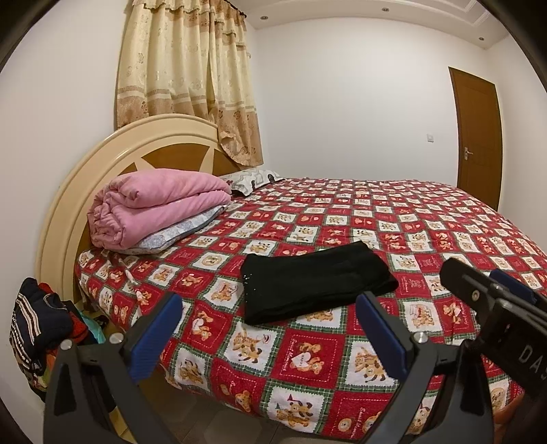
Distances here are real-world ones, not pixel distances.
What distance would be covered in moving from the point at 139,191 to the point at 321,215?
24.57 inches

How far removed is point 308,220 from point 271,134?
2000mm

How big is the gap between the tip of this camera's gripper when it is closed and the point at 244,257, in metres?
0.41

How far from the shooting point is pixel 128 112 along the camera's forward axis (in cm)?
73.8

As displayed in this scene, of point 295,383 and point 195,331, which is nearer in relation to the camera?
point 295,383

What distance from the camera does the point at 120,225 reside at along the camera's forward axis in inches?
19.77

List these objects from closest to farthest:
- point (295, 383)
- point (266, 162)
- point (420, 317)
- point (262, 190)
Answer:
point (295, 383) < point (420, 317) < point (262, 190) < point (266, 162)

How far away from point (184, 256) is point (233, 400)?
1.351 ft

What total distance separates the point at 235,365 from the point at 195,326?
4.34 inches

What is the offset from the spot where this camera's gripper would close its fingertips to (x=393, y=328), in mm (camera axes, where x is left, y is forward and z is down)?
(-55, -58, 7)

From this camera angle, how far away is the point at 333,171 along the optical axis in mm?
2295

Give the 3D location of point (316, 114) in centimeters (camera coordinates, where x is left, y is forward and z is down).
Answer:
(-56.3, 211.0, -137.9)

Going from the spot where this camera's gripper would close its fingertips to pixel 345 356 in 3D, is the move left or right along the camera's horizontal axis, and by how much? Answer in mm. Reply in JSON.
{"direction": "right", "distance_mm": 113}

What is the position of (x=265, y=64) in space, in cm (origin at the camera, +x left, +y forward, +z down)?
(2.3, 201.2, -213.4)

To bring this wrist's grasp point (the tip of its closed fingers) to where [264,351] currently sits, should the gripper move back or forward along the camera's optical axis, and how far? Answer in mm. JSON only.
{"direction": "forward", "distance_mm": 157}

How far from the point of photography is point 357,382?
21.5 centimetres

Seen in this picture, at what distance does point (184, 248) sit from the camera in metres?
0.60

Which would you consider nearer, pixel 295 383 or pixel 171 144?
pixel 295 383

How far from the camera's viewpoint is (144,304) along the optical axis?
0.38 m

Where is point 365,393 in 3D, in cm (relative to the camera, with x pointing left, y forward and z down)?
(-13.3, 19.7, 21.7)

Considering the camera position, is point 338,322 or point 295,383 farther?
point 338,322

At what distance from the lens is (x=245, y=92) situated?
1.63 m

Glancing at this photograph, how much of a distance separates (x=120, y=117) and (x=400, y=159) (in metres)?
2.59

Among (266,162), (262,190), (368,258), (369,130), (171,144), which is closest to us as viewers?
(368,258)

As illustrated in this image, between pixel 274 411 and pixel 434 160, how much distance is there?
9.047 feet

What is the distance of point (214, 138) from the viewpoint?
54.01 inches

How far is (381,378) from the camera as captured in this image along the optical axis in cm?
20.6
